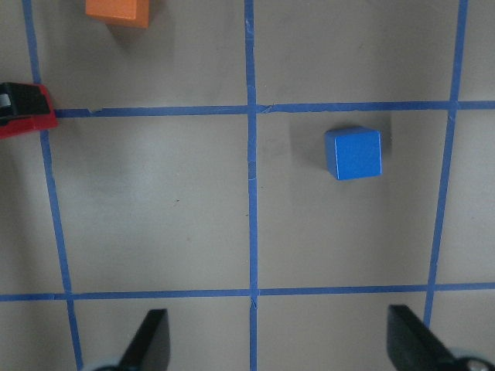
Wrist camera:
distance camera the blue block @ (353, 147)
Answer in inches. A rough figure will do. Answer in JSON.
Answer:
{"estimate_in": 15}
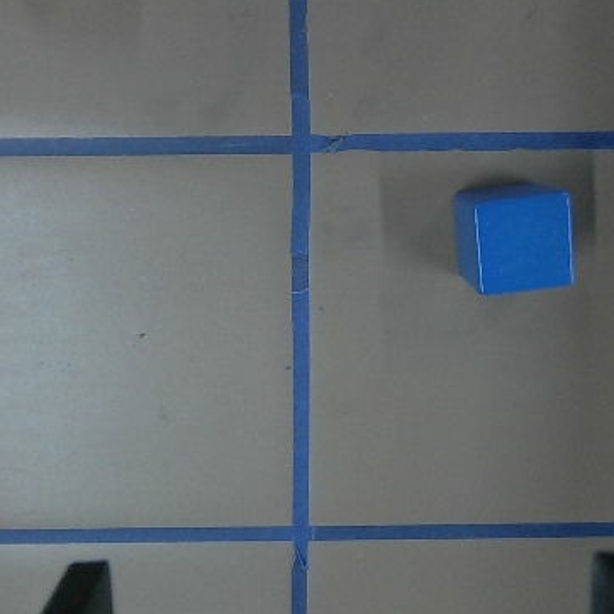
distance camera the blue block @ (513, 229)
Answer in inches. A rough figure will do. Answer in JSON.
Answer:
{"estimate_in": 16}
